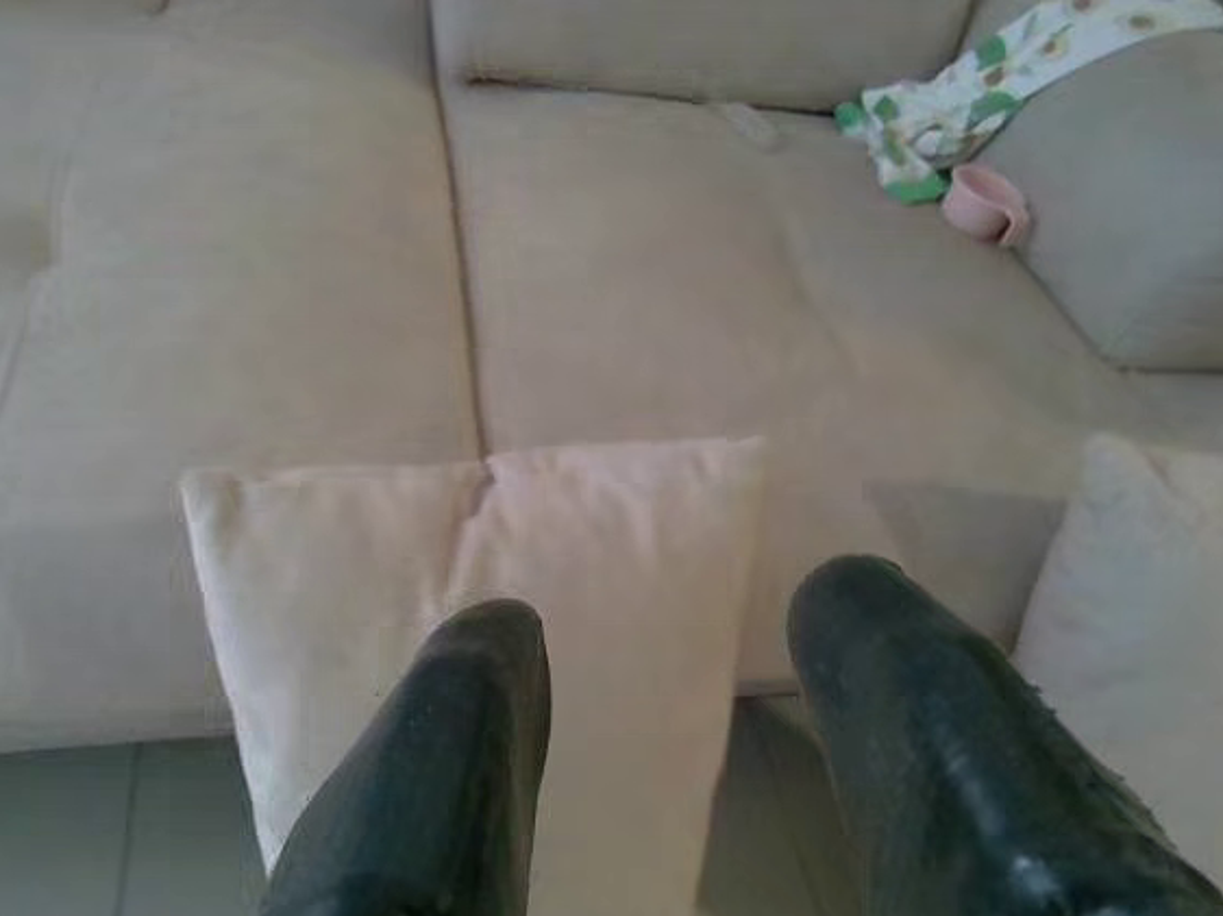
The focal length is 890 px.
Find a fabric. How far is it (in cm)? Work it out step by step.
Pixel: (764, 53)
Opposite edges: (440, 54), (952, 54)
Span in the image = 952 − 440 = 512 px
True span ≈ 55.8 cm
Depth = focal length × true span / span in the image = 890 × 55.8 / 512 = 97.0 cm
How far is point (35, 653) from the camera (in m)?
0.491
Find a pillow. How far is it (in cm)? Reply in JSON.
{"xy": [329, 566], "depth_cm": 40.7}
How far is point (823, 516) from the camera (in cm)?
61.9
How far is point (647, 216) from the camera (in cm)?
82.4
